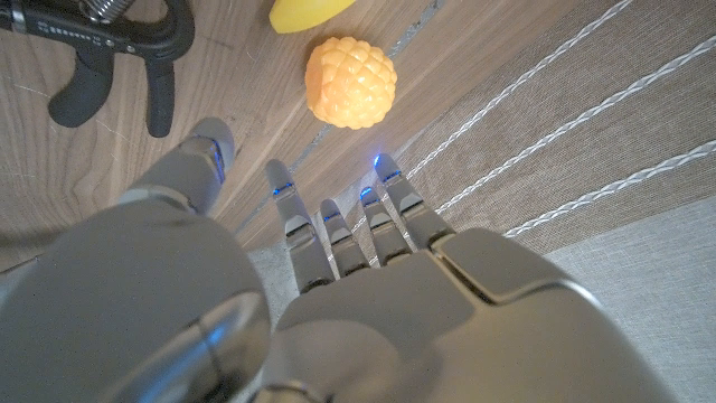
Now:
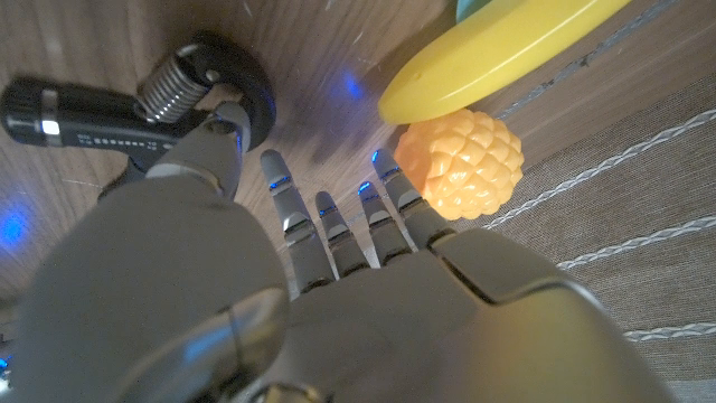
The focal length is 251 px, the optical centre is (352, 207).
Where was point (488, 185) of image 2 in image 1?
[368, 91]
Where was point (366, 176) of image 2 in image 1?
[293, 109]
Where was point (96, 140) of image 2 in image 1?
[52, 29]
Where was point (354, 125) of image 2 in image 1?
[267, 51]
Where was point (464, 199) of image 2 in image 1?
[352, 102]
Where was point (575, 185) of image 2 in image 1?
[472, 125]
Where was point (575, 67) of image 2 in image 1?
[432, 10]
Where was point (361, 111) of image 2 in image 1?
[270, 36]
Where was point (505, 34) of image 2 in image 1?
out of view
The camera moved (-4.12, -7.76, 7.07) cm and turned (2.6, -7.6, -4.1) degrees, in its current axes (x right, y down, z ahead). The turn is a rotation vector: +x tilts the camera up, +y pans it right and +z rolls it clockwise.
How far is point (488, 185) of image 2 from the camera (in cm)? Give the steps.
Same point in image 1: (368, 91)
Lens distortion: small, but non-square pixels can throw off triangulation
Depth ≈ 18.0 cm
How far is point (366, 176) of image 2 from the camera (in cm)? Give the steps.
Same point in image 1: (293, 109)
Lens distortion: small, but non-square pixels can throw off triangulation
Depth ≈ 28.3 cm
